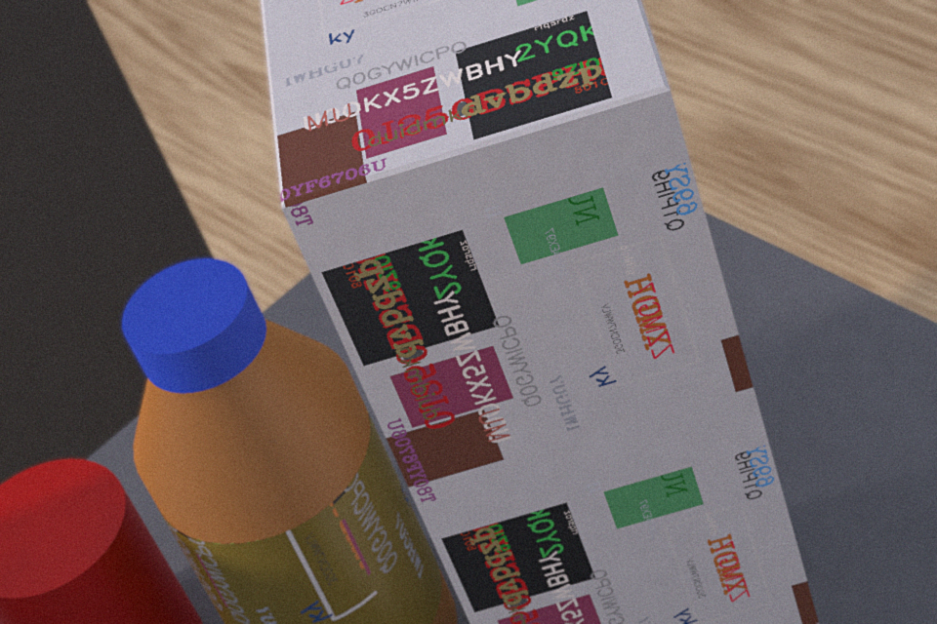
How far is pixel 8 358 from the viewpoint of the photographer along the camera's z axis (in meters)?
1.039

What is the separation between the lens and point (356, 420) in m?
0.523

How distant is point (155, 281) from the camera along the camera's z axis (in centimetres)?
51.1

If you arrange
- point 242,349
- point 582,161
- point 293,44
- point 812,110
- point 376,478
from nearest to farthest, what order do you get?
1. point 582,161
2. point 293,44
3. point 242,349
4. point 376,478
5. point 812,110

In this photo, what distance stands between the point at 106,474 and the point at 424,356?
170 mm

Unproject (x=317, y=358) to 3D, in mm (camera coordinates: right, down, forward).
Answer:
(-35, 11, 522)

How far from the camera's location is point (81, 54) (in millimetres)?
1000

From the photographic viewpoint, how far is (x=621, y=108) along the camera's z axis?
393 mm

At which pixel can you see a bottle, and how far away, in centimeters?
(270,463), 50.7 centimeters

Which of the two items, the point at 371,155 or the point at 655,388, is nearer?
the point at 371,155

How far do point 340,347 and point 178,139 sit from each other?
1.191 meters

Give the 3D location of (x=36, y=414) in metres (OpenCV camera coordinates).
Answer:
(-0.206, 0.049, 1.063)

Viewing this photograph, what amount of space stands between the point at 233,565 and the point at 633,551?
10.5cm

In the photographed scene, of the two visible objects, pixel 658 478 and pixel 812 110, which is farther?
pixel 812 110

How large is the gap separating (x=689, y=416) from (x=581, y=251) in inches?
2.05

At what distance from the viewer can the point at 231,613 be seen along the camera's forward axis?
1.787 ft

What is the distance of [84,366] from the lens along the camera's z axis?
1.071 meters

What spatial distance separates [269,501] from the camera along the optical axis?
509 millimetres
